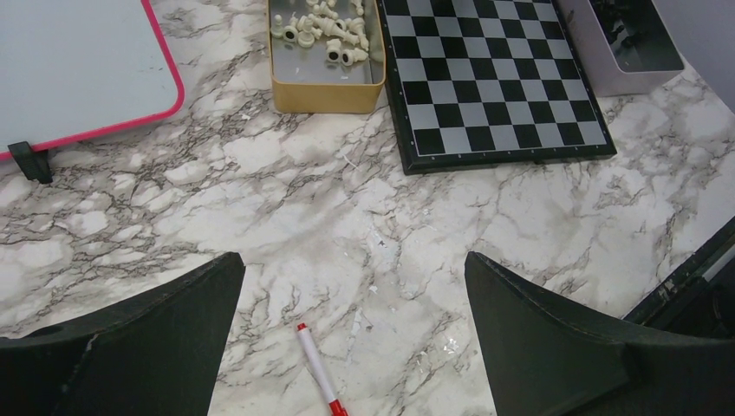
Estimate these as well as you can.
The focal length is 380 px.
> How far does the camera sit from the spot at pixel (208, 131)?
15.1 inches.
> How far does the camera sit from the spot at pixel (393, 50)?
17.4 inches.
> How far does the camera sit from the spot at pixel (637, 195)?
18.7 inches.
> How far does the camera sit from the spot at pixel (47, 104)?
12.0 inches.
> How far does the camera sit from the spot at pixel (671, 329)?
16.5 inches.
